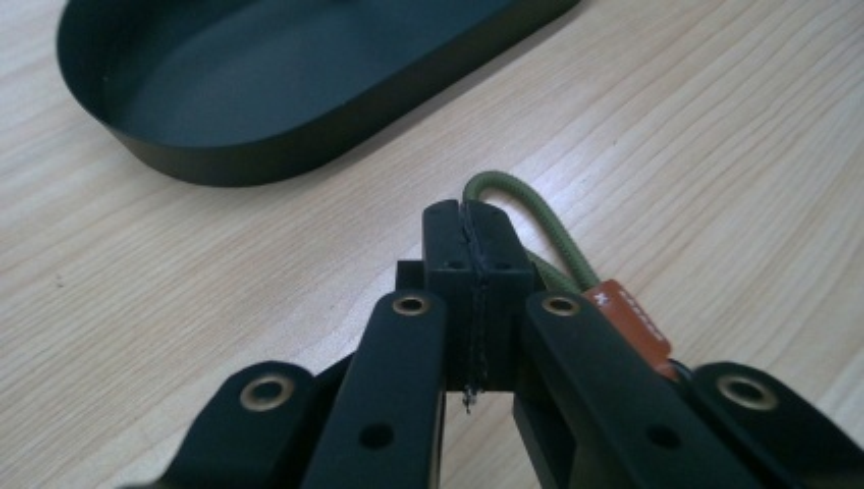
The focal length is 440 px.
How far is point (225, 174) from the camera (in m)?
0.184
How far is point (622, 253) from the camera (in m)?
0.181
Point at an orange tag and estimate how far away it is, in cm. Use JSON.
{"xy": [610, 298], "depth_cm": 16.2}
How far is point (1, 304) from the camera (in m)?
0.173
